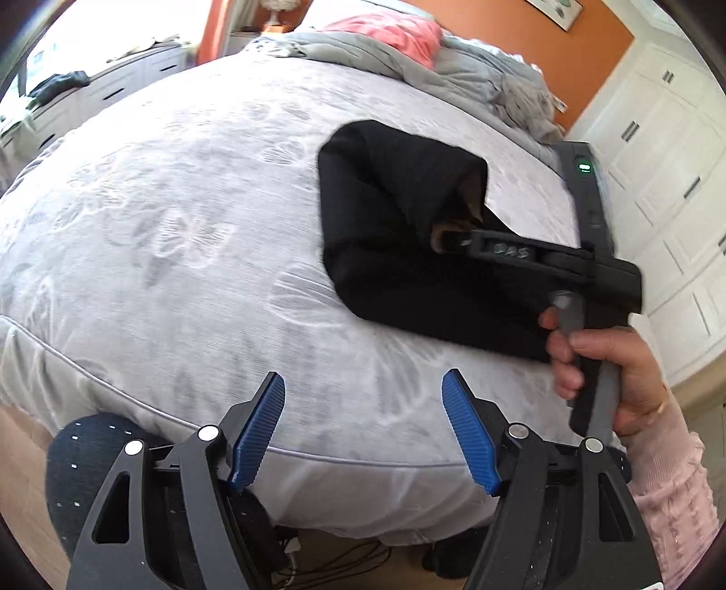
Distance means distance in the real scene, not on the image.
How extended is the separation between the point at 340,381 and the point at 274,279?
0.086 m

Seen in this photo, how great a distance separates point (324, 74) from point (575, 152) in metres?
0.777

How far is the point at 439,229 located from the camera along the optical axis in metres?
0.205

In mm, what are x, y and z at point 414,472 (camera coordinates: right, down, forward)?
(34, 114, 166)

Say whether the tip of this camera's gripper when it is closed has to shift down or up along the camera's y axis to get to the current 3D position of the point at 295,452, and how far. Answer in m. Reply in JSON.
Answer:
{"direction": "down", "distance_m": 0.052}

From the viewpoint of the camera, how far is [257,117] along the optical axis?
0.325 meters

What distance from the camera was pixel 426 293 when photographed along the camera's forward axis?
0.712 ft

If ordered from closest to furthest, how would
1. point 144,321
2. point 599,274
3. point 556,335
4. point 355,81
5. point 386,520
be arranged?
point 599,274
point 144,321
point 556,335
point 386,520
point 355,81

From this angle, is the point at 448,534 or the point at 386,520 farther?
the point at 448,534

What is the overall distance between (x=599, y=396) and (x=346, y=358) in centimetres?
18.6

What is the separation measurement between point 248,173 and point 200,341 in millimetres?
185

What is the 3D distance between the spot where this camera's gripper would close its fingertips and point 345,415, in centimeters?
5.1

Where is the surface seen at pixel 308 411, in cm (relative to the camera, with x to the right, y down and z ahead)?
(-3.4, 6.4, 15.9)

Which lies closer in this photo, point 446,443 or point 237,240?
point 446,443

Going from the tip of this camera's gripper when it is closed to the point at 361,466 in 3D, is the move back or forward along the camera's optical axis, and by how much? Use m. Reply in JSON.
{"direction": "forward", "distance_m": 0.027}

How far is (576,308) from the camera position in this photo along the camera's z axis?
0.154 m

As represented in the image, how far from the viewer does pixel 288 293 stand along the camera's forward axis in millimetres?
196

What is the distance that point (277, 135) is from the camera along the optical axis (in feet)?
1.012

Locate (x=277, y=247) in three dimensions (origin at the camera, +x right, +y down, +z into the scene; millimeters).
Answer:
(-70, -46, 214)

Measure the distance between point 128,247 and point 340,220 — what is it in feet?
0.580

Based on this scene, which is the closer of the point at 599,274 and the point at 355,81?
the point at 599,274

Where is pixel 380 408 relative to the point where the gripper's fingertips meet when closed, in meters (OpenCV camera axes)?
(0.010, 0.033, 0.046)

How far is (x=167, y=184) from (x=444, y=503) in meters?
0.383

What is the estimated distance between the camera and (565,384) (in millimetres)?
160

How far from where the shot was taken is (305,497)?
6.21 inches

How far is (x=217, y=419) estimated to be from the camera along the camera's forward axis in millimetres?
137

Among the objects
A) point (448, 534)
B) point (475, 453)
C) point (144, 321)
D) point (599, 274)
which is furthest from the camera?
point (448, 534)
